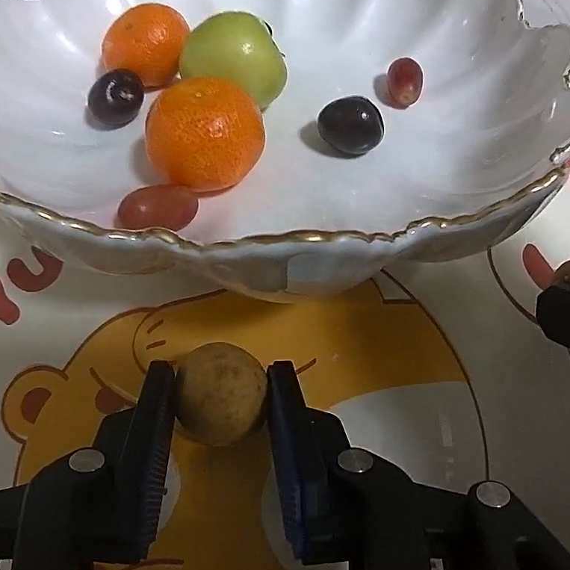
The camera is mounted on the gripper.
Width across the brown longan seen at (220, 394), please. I need it in inches.
Answer: 0.9 inches
The white scalloped bowl seen at (487, 13) vs the brown longan seen at (220, 394), which is nearer the lens?
A. the white scalloped bowl
B. the brown longan
Answer: B.
please estimate depth for the green fruit seen at (234, 57)
A. 4.7 inches
B. 2.1 inches
C. 7.0 inches
D. 3.1 inches
Answer: C.
